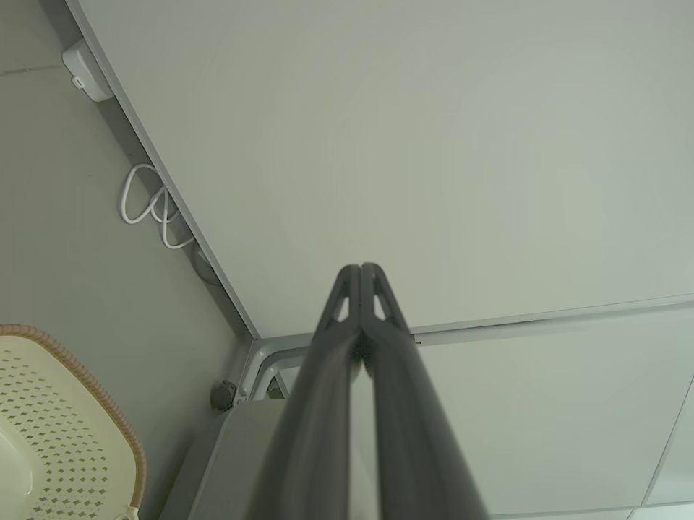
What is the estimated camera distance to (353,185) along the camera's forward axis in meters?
0.69

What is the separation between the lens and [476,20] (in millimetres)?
512

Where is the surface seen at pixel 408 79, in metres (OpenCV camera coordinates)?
(0.103, -0.302, 0.570)

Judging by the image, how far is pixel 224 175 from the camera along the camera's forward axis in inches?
27.67

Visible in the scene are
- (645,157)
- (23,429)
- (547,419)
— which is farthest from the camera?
(547,419)

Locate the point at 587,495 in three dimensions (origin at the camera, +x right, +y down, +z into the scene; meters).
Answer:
(0.919, 0.908, 1.276)

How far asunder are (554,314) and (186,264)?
2.920 feet

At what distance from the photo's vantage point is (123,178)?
708 millimetres

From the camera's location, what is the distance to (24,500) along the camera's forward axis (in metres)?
0.44

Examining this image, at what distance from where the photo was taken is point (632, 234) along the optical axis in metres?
0.69

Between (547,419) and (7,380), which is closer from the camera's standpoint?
(7,380)

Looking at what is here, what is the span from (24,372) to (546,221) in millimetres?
837

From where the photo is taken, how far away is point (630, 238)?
693 millimetres

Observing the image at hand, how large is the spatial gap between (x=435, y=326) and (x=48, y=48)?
94.7 centimetres

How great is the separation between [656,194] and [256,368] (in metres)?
1.00

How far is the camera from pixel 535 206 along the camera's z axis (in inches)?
26.65

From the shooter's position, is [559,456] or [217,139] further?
[559,456]
